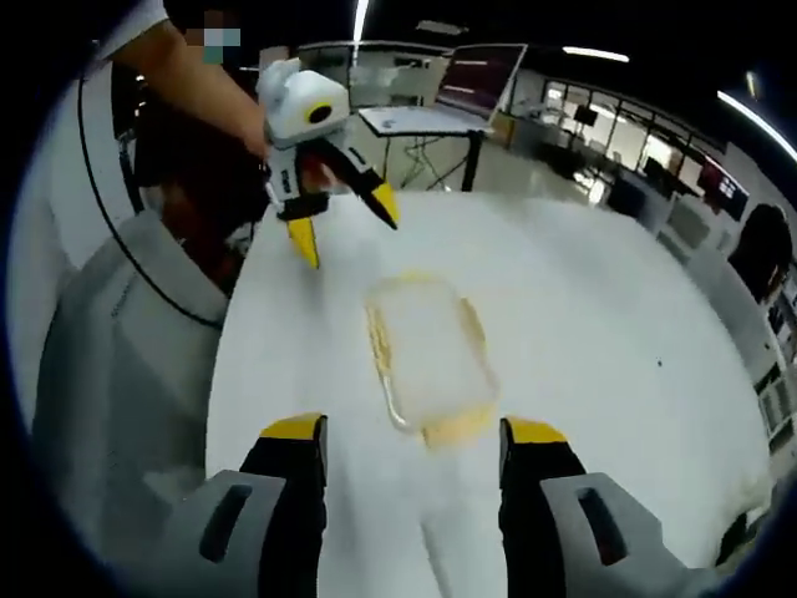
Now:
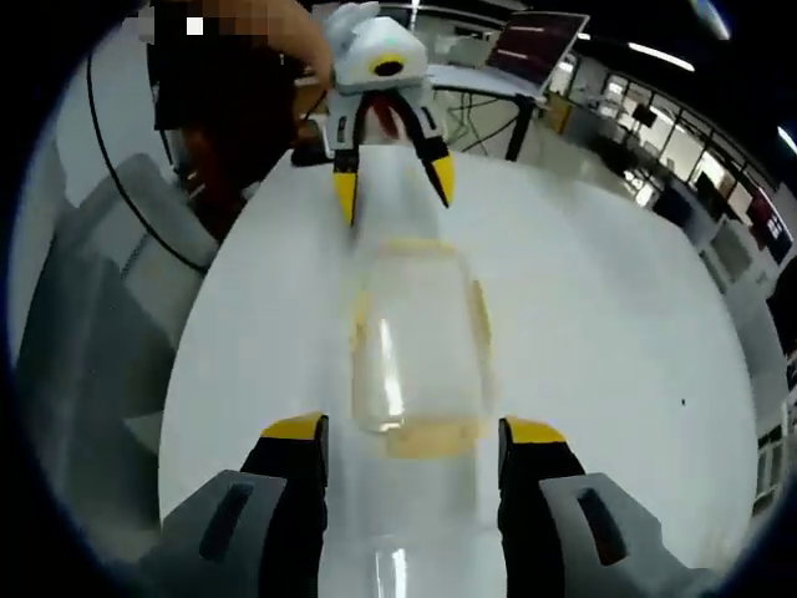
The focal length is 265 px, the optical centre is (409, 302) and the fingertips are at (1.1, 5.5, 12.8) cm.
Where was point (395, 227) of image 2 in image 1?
[381, 265]
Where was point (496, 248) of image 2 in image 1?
[470, 270]
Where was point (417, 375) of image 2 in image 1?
[432, 380]
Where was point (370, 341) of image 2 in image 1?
[393, 359]
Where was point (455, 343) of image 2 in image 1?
[456, 350]
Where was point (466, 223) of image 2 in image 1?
[439, 254]
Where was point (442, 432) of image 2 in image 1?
[463, 419]
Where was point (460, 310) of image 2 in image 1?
[454, 324]
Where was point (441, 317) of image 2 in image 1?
[441, 331]
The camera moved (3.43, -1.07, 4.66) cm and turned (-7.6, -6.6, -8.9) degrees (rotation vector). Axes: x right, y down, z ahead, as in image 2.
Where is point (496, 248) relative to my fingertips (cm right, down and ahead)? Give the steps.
Match in image 1: (470, 270)
Lens distortion: too large to triangulate
Depth by eye ≈ 28.9 cm
Right of the camera ≈ 10.0 cm
Down from the camera ≈ -6.3 cm
From the fingertips = (right, down, depth) - fingertips = (10.0, -6.3, 28.9) - (1.1, 5.5, 12.8) = (8.9, -11.8, 16.1) cm
Between the fingers? no
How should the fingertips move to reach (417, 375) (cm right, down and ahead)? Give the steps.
Match in image 1: (432, 380)
Lens distortion: small
Without the rotation = (432, 380) rotated by (7.6, 6.6, 8.9) degrees = (452, 349)
Disparity in x = 452 - 417 = 35 px
Pixels from centre = 452 - 409 = 43 px
Depth = (focal length · move right - pixels from centre · move ahead) / disparity = (265 · 3.43 - 43 · 4.66) / 35 = (908.95 - 200.38) / 35 = 708.57 / 35 = 20.2 cm
Right of the camera = (x - centre x) · depth / focal length = (417 - 409) · 20.2 / 265 = 0.6 cm
Down from the camera = (y - centre y) · depth / focal length = (375 - 302) · 20.2 / 265 = 5.6 cm
From the fingertips = (right, down, depth) - fingertips = (0.6, 5.6, 20.2) - (1.1, 5.5, 12.8) = (-0.5, 0.1, 7.4) cm
Between the fingers? no
